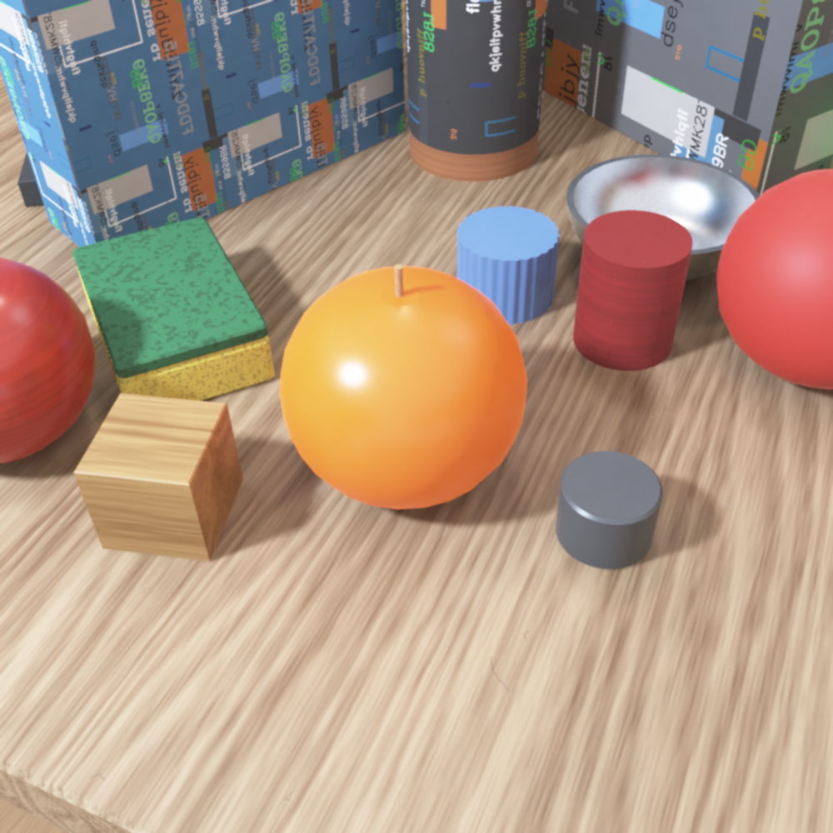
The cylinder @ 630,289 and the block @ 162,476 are 179 millimeters apart.
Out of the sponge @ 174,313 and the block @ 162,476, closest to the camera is the block.
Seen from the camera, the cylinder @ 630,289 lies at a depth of 352 millimeters.
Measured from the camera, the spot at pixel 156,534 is 307 millimeters away.
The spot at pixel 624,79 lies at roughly 505 millimeters from the camera.
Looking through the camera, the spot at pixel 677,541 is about 314 millimeters away.
